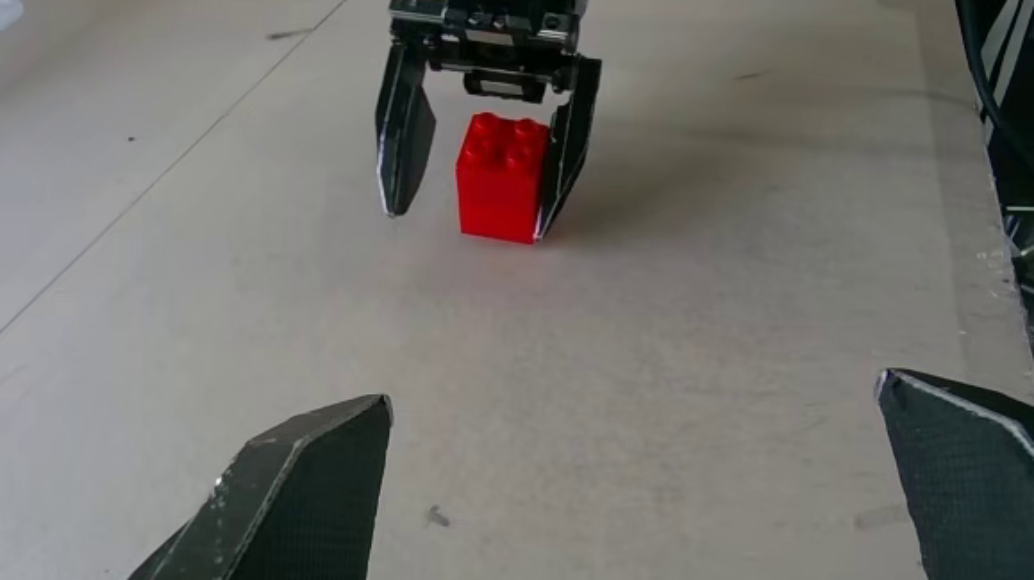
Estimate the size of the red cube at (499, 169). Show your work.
Real size ≈ 4.6 cm
Edge pixels: (491, 237), (506, 120)
Apparent size = √((506 − 491)² + (237 − 120)²) = 118 px
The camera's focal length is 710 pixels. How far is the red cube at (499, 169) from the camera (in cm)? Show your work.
Distance = focal length × real size / apparent size = 710 × 4.6 / 118 = 27.7 cm
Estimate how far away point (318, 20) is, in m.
0.450
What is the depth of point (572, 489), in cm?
20.7
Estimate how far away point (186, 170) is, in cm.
34.3
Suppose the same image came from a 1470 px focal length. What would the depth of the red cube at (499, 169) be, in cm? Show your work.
Distance = focal length × real size / apparent size = 1470 × 4.6 / 118 = 57.3 cm
